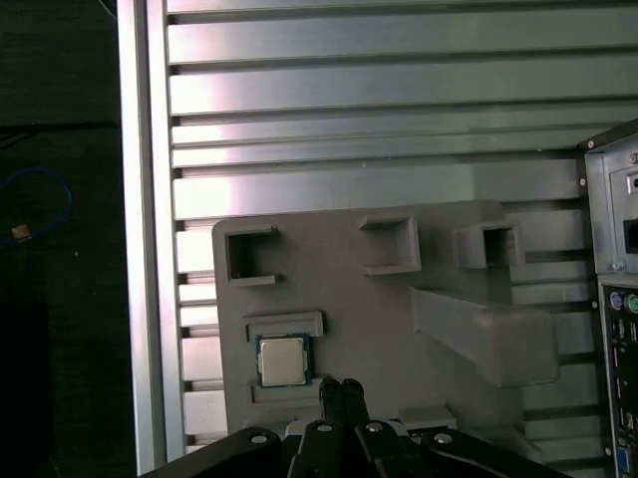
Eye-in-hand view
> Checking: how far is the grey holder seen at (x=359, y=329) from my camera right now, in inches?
approximately 11.4 inches
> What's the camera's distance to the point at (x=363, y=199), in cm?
approximately 29.9 centimetres
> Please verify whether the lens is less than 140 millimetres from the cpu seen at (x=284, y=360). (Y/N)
N
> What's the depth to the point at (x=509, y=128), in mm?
approximately 306 millimetres
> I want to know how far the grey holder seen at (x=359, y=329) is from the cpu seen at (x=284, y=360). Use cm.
approximately 5.9 centimetres
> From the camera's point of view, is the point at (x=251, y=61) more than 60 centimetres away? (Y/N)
N
